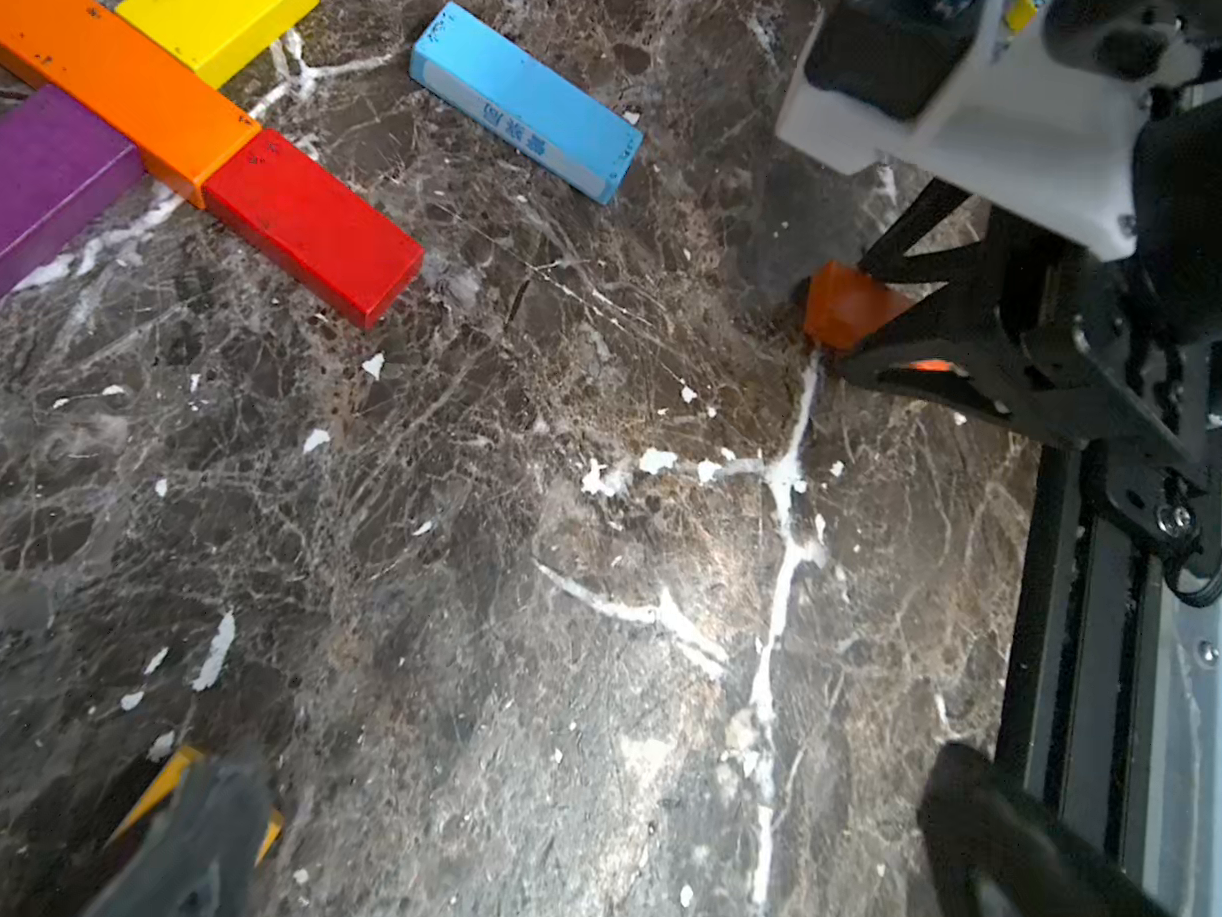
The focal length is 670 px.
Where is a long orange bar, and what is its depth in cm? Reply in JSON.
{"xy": [94, 62], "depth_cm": 20.0}
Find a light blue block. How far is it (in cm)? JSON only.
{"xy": [524, 102], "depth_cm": 24.8}
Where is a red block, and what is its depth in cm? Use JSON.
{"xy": [311, 226], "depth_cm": 20.6}
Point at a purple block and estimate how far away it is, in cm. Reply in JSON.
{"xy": [1, 195], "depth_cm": 18.0}
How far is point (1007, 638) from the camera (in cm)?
26.3
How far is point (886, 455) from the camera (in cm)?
27.2
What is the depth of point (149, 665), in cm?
17.1
